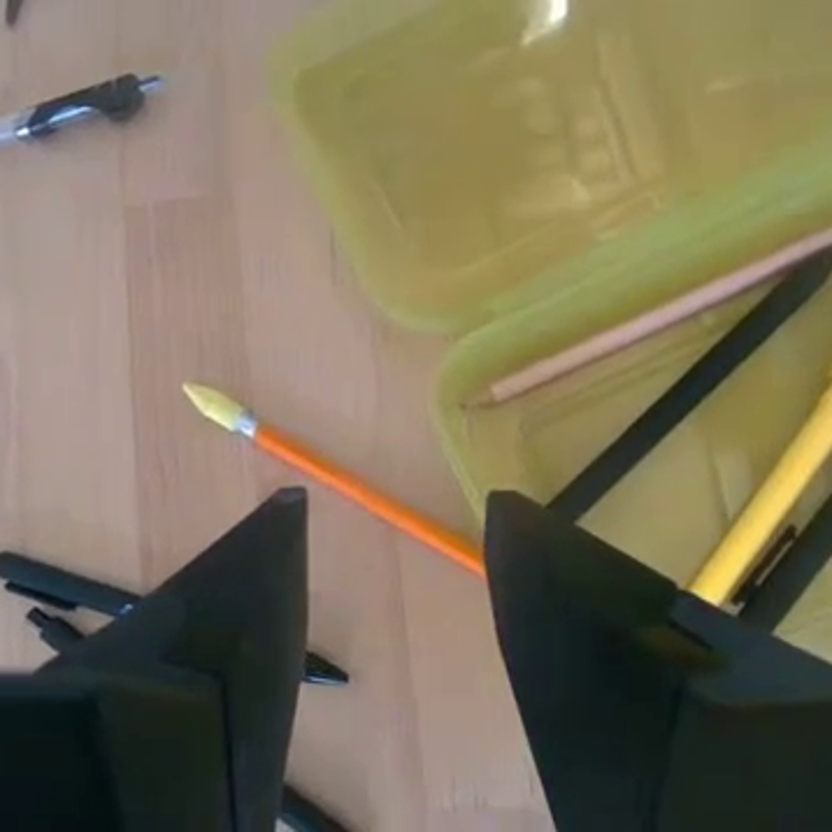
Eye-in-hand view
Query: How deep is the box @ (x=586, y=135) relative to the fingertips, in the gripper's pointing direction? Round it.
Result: about 19 centimeters
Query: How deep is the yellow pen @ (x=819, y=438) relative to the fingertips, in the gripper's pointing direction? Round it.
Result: about 11 centimeters
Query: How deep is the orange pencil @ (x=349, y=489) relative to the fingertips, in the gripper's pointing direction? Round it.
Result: about 13 centimeters
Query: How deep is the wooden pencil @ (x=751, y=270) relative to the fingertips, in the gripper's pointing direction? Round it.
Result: about 15 centimeters
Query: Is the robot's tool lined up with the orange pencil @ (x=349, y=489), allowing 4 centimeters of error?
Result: no
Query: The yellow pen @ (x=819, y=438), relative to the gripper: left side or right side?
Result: right
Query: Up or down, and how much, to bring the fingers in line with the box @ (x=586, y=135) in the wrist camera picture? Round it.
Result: up 6 centimeters
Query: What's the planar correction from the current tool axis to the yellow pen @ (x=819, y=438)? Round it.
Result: right 14 centimeters and down 3 centimeters
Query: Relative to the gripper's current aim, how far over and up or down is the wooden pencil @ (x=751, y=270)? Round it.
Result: right 13 centimeters and up 1 centimeter
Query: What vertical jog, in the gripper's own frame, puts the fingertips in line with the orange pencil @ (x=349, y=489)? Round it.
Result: down 6 centimeters
